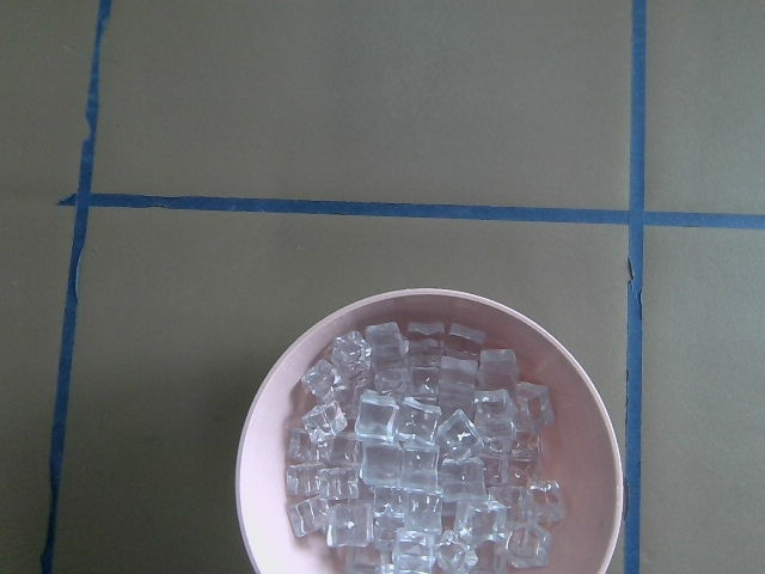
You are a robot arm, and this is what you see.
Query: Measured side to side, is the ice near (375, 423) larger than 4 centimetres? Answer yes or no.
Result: no
